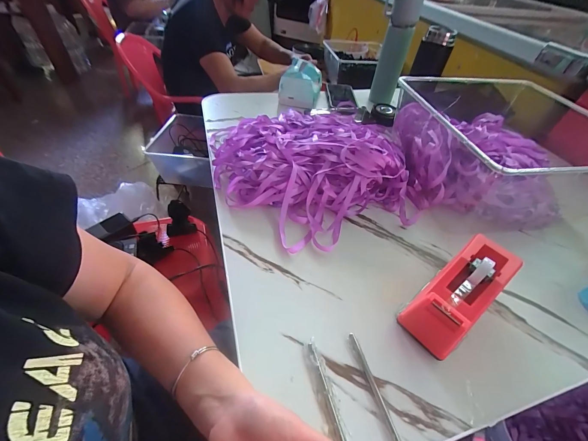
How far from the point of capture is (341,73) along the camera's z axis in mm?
1187

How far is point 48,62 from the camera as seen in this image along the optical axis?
198.8cm

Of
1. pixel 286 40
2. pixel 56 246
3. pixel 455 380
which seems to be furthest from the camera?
pixel 286 40

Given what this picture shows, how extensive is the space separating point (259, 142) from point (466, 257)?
0.361 meters

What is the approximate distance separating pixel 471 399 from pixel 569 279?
0.916 feet

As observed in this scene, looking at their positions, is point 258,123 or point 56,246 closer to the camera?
point 56,246

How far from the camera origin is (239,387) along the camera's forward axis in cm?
24.1

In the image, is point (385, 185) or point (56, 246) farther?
point (385, 185)

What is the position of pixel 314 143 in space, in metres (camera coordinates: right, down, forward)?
(0.035, -0.133, 0.461)

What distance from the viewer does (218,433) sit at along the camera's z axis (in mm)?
216

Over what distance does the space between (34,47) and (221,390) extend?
2876 millimetres

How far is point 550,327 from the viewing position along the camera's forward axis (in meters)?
0.339

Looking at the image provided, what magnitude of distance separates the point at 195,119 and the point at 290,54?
1.653 ft

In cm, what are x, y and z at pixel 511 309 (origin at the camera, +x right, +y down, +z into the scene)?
(28.4, 11.6, 35.0)

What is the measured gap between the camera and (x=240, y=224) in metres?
0.416

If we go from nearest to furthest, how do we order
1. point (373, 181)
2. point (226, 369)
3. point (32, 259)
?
1. point (32, 259)
2. point (226, 369)
3. point (373, 181)

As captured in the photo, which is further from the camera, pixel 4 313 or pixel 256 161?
pixel 256 161

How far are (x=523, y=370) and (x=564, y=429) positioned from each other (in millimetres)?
346

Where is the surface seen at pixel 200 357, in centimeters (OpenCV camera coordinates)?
(-9.0, 13.2, 25.7)

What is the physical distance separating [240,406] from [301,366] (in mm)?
78

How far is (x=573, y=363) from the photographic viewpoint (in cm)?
30.9

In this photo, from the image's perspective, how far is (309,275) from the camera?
360 mm

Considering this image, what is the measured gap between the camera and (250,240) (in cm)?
39.2
